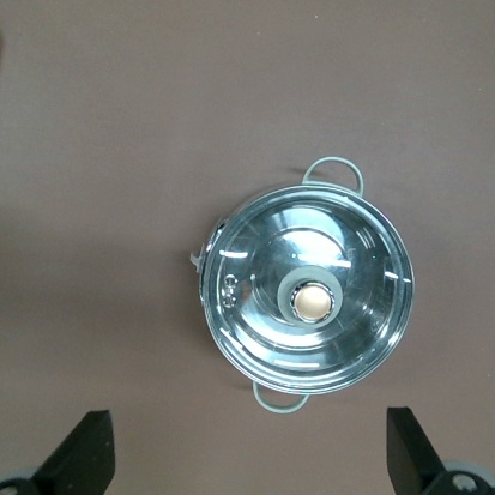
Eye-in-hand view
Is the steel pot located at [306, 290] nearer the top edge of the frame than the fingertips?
Yes.

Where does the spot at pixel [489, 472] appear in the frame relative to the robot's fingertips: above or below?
Below.

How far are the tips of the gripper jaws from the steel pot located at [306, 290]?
About 318 millimetres.

